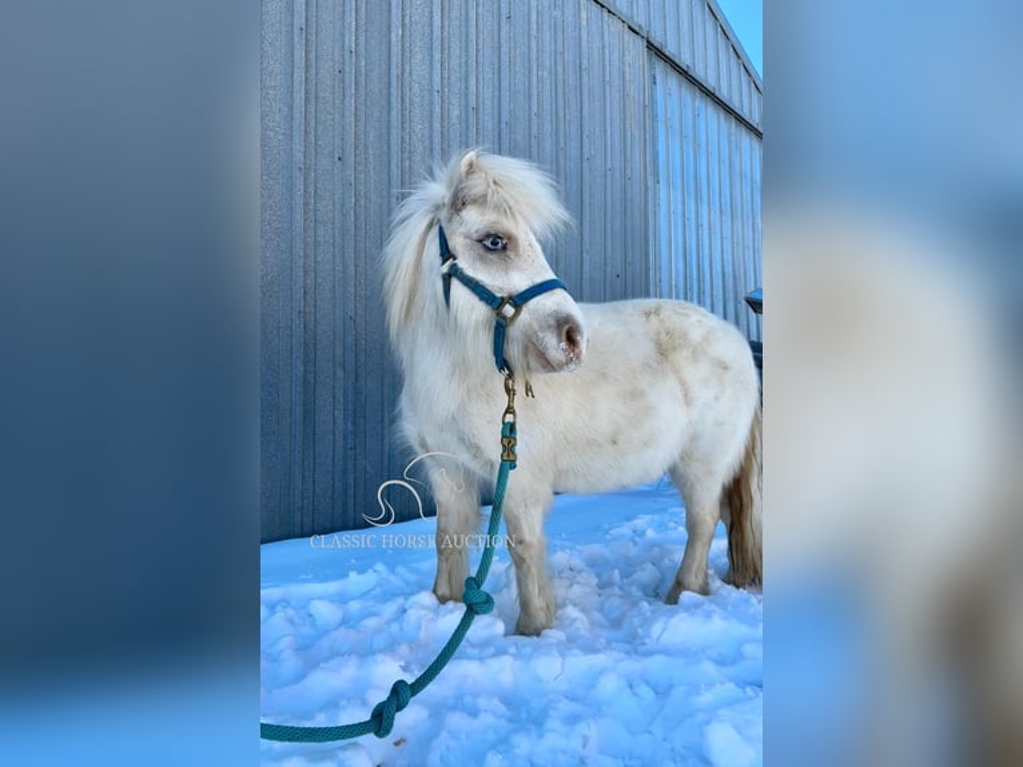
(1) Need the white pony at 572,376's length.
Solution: 1.3 meters
